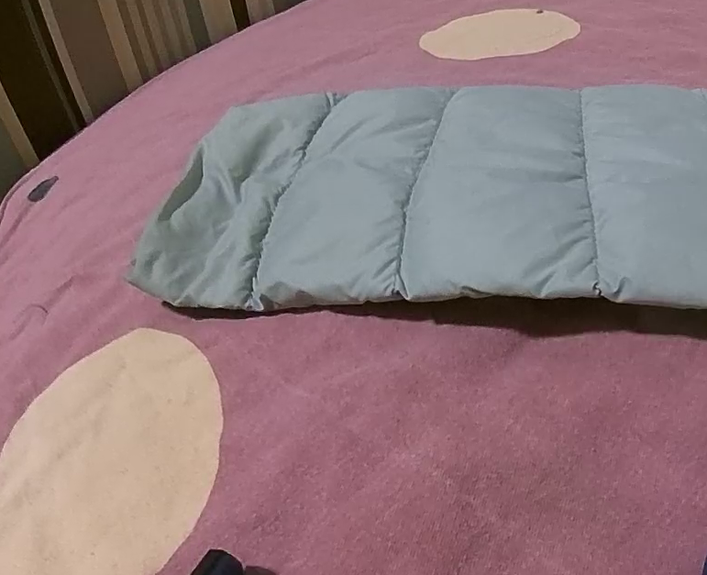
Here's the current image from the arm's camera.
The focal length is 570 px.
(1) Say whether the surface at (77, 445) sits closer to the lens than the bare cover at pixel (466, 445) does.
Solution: no
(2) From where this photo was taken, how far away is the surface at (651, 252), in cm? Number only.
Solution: 12.8
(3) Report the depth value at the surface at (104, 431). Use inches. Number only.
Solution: 6.3
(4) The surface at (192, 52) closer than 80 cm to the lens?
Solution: yes
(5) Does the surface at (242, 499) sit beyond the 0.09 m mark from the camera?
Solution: yes
